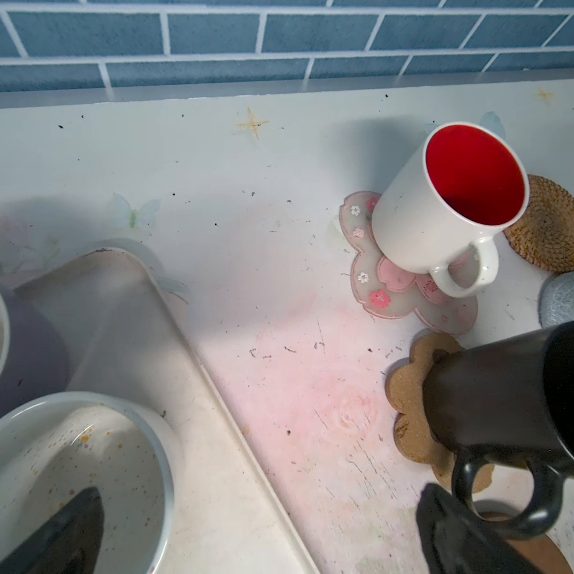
(1) Along the gripper's pointing direction, how far is the fingertip plane from the woven rattan coaster @ (546, 234)? In inches, please.
Solution: About 10.6 in.
(2) I need to line up with the pink flower coaster @ (393, 292). How far sideways? In inches, please.
Solution: Right by 4.7 in.
(3) teleop check: sideways distance from claw to the brown paw-print coaster @ (415, 443)? In inches, please.
Solution: Right by 4.8 in.
(4) The woven rattan coaster @ (546, 234) sideways from the fingers: how far? In inches, please.
Solution: Right by 11.8 in.
(5) How far ahead of the fingertips, in the direction they point, is the pink flower coaster @ (393, 292)? In inches, please.
Solution: About 7.9 in.
